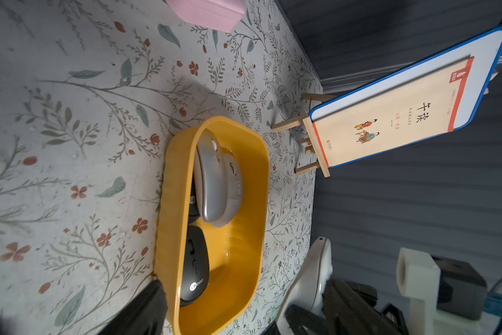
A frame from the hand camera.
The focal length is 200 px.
1. How far is the black mouse @ column 195, row 267 laterally from where the fingertips are?
left: 5.8 cm
2. How far does the flower sticker @ column 14, row 253 sit to either side of the jaws?
left: 16.9 cm
3. Is the grey mouse @ column 211, row 182 positioned less than 30 cm from the arm's fingertips?
yes
4. Guess how far the flower sticker @ column 14, row 253 is from the lens.
approximately 14.6 cm
5. For this image, determine the depth of the black mouse @ column 195, row 267.
approximately 24.6 cm
